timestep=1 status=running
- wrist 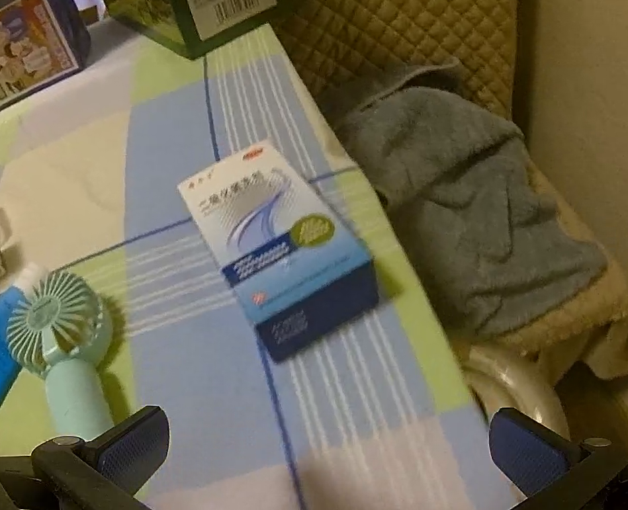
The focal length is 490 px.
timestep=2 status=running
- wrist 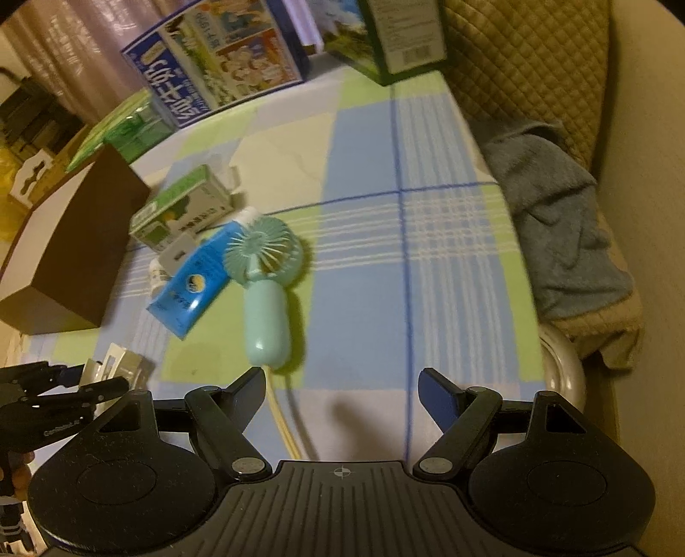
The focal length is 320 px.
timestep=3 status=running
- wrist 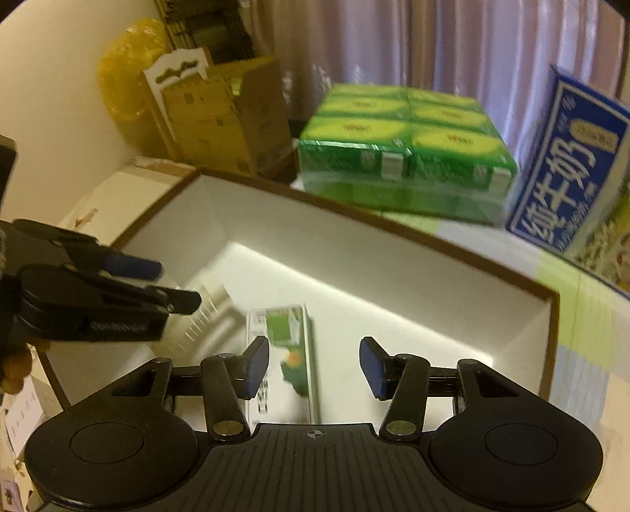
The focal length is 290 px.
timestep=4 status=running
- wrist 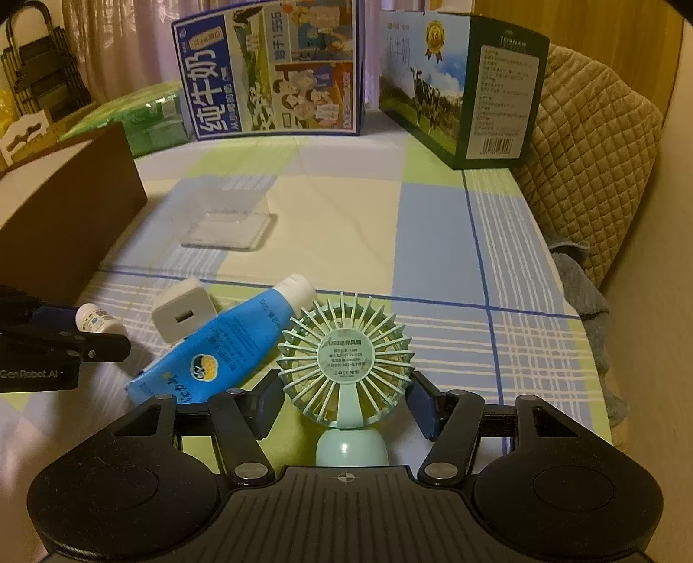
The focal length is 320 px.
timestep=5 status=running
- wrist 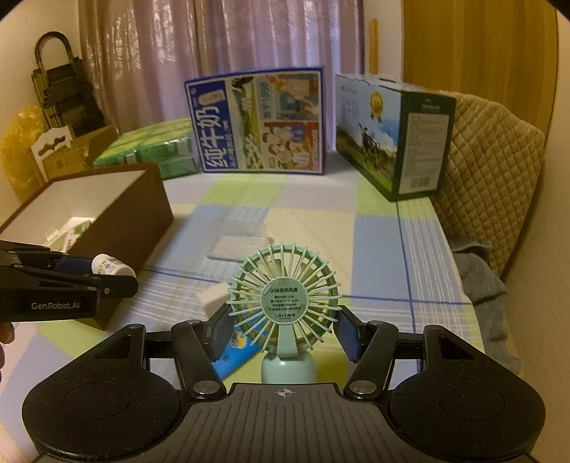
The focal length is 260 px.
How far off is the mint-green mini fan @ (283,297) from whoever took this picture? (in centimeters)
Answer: 12.0 centimeters.
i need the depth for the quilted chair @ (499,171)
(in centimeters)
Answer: 50.3 centimeters.
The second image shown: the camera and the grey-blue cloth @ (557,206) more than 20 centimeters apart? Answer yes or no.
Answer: Yes.
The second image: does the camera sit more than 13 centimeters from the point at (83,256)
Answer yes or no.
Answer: Yes.
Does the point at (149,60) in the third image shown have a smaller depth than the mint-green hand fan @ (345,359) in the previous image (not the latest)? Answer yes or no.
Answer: No.
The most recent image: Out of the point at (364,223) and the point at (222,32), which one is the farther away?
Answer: The point at (222,32).
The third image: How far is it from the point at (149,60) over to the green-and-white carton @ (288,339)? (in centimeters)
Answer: 127.0 centimeters.
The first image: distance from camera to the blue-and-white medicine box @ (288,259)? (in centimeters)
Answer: 23.8 centimeters.
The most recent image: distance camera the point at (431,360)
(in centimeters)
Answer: 6.2 centimeters.
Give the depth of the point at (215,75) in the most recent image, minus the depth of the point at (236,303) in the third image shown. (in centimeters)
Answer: 12.5 centimeters.
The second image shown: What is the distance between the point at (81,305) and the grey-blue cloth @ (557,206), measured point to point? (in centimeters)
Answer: 77.7 centimeters.
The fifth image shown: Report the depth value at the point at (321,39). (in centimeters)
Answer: 105.8 centimeters.
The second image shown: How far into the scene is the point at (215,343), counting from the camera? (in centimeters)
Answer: 26.5 centimeters.
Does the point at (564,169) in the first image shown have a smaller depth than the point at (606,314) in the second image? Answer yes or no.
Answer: No.
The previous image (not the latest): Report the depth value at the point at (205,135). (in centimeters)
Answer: 46.7 centimeters.
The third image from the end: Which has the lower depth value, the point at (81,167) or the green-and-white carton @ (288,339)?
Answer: The green-and-white carton @ (288,339).
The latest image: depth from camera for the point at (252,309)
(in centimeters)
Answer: 11.7 centimeters.
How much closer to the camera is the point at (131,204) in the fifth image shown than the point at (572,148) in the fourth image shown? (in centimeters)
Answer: 11.3 centimeters.
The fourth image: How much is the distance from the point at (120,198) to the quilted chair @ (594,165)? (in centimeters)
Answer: 78.7 centimeters.
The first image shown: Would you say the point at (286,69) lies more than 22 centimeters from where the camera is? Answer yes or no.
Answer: Yes.
